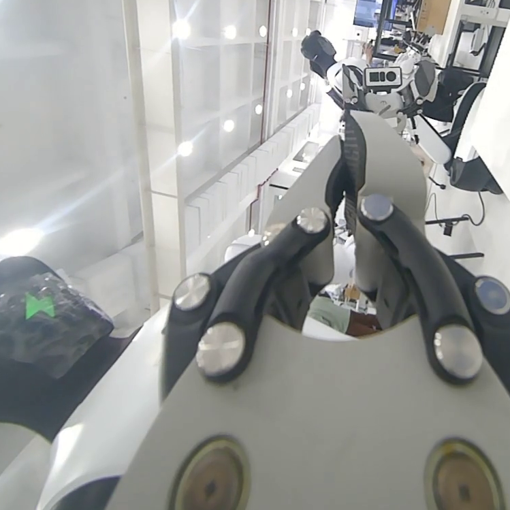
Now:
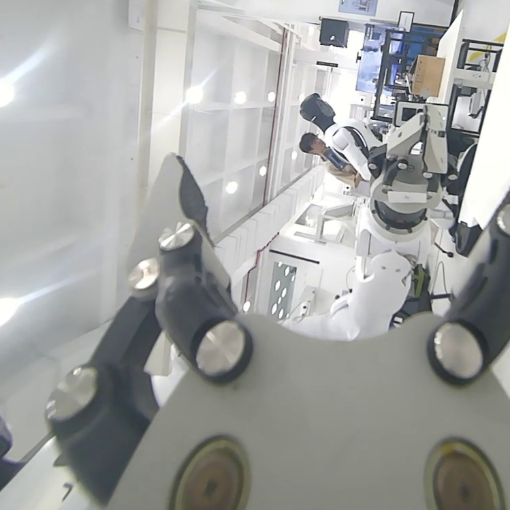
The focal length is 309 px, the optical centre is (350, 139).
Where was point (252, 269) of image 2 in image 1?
[254, 201]
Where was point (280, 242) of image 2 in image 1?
[280, 177]
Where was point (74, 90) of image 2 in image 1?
[53, 24]
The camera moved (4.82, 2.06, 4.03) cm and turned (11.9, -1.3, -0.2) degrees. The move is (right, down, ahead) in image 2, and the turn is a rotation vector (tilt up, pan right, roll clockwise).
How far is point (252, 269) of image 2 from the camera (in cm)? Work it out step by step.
Same point in image 1: (254, 201)
Lens distortion: small
Without the rotation = (254, 201) rotated by (-11.9, 1.3, 0.2) degrees = (255, 271)
Parallax in x = 255 - 252 = 3 px, too small to triangulate
Depth by eye ≈ 639.2 cm
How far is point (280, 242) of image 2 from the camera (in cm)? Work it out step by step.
Same point in image 1: (280, 177)
Lens distortion: small
Without the rotation = (280, 177) rotated by (-11.9, 1.3, 0.2) degrees = (284, 244)
Parallax in x = 284 - 280 = 4 px, too small to triangulate
Depth by eye ≈ 628.7 cm
